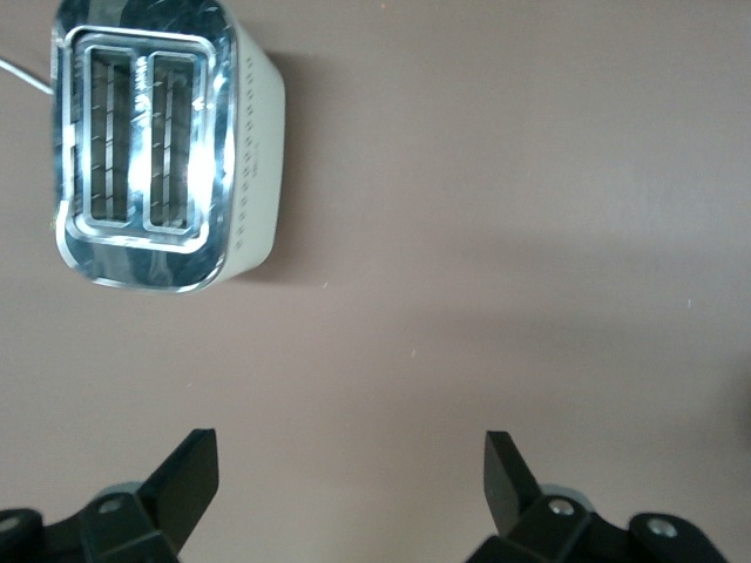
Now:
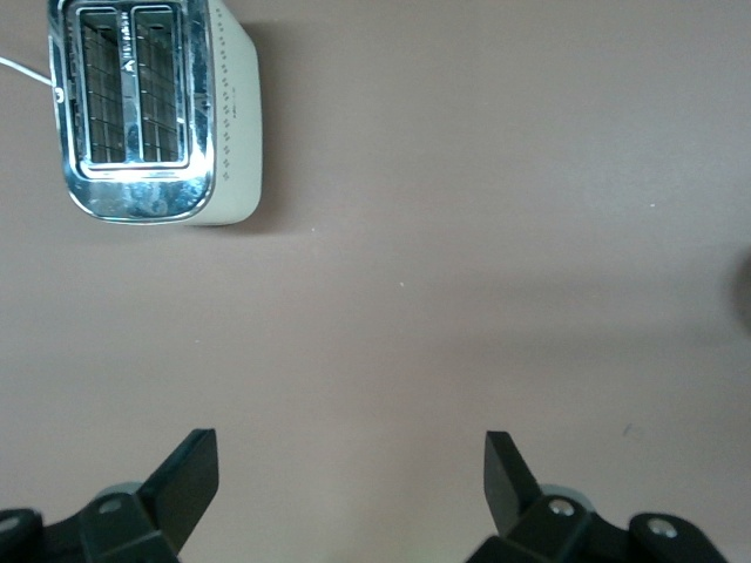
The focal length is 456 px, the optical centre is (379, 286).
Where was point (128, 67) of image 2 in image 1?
[140, 120]
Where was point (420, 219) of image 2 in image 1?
[441, 287]
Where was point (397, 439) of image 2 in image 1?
[389, 505]
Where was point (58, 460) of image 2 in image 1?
[30, 488]
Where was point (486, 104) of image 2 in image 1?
[527, 174]
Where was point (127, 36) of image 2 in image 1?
[142, 85]
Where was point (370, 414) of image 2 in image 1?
[364, 478]
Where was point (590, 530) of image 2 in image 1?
on the gripper
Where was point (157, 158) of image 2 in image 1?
[165, 218]
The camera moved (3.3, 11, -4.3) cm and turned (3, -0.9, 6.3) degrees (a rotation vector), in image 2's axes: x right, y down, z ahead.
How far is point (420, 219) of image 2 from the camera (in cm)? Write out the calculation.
Same point in image 1: (441, 287)
Lens distortion: small
Without the rotation = (441, 287) rotated by (-3, 0.9, -6.3) degrees = (449, 304)
Parallax in y = 304 − 219 = 85 px
Pixels from centre = 304 − 286 = 18 px
Depth = (focal length × move down − pixels from centre × move ahead) / parallax = (456 × 11 − 18 × (-4.3)) / 85 = (5016 − (-77.4)) / 85 = 5093.4 / 85 = 59.9 cm
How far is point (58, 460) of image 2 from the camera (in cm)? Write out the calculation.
Same point in image 1: (30, 488)
Lens distortion: small
Without the rotation = (30, 488) rotated by (-3, 0.9, -6.3) degrees = (58, 552)
Parallax in y = 552 − 460 = 92 px
Pixels from centre = 552 − 286 = 266 px
Depth = (focal length × move down − pixels from centre × move ahead) / parallax = (456 × 11 − 266 × (-4.3)) / 92 = (5016 − (-1143.8)) / 92 = 6159.8 / 92 = 67.0 cm
